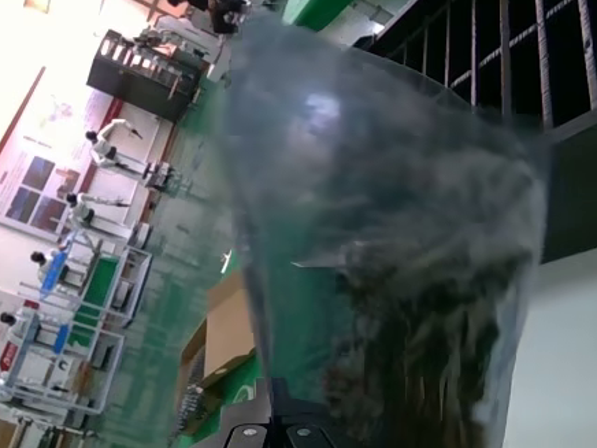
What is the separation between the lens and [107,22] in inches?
311.12

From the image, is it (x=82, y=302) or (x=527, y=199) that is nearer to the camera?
(x=527, y=199)

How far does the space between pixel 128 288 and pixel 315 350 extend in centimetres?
684.3

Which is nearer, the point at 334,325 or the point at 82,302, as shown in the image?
the point at 334,325

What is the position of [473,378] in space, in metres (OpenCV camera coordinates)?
(0.070, 0.062, 0.225)

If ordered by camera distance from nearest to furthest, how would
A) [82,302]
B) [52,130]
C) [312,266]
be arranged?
[312,266] < [82,302] < [52,130]

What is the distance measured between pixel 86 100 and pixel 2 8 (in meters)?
1.71

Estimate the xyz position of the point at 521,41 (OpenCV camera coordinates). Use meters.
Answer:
(0.192, -0.158, 0.474)

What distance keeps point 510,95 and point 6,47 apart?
29.029 ft

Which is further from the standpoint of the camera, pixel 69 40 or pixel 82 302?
pixel 69 40

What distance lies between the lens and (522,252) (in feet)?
0.75

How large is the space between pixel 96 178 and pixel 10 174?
3.947 ft

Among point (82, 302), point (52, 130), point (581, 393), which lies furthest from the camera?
point (52, 130)

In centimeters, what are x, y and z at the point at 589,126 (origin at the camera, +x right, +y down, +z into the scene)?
(15.8, -5.3, 30.4)

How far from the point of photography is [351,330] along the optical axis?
0.21 meters

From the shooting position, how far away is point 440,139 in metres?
0.22

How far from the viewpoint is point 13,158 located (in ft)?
24.28

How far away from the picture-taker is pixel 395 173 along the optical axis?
8.40 inches

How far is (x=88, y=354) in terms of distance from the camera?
6290 mm

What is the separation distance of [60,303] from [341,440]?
22.666ft

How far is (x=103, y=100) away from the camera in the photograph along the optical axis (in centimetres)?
798.5

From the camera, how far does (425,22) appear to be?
0.61 m

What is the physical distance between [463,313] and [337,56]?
113mm
